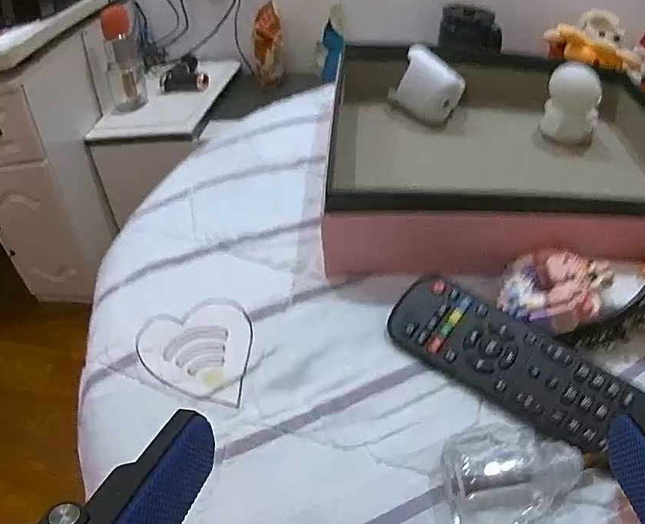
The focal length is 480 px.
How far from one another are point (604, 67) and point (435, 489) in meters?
0.421

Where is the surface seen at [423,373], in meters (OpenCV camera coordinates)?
(0.048, 0.054, 0.223)

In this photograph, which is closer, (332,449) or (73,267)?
(332,449)

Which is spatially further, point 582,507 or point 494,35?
point 494,35

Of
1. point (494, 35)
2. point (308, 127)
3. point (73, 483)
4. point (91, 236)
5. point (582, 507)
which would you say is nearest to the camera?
point (582, 507)

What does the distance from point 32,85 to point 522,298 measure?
980mm

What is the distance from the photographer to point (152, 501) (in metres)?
0.081

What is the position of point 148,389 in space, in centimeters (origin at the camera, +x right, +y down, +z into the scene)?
(-8.9, 6.3, 22.4)

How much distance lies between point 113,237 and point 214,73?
0.507 m

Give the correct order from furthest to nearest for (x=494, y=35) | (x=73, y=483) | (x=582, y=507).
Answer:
(x=494, y=35), (x=73, y=483), (x=582, y=507)

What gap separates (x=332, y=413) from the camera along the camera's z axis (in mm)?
211

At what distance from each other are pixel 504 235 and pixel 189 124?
0.897 metres

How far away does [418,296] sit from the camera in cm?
24.1

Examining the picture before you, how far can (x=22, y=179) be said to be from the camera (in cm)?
92.1

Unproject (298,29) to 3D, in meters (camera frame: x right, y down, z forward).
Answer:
(-0.082, -0.614, 1.166)

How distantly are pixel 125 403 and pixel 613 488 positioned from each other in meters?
0.236

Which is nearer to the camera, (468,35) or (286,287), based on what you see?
(286,287)

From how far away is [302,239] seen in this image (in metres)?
0.297

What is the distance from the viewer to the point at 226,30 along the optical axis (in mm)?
1180

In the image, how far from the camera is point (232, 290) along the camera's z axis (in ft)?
0.878

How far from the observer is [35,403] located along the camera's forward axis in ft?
3.327

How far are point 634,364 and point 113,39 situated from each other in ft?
3.680

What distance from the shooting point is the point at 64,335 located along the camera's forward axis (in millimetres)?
1165
